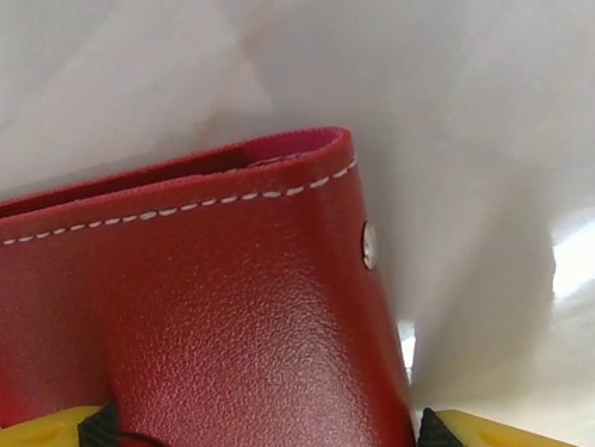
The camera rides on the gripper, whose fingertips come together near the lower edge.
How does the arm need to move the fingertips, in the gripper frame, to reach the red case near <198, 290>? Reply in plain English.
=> My fingers reach the red case near <198, 290> once I move 0.010 metres left, 0.030 metres up and 0.002 metres back.
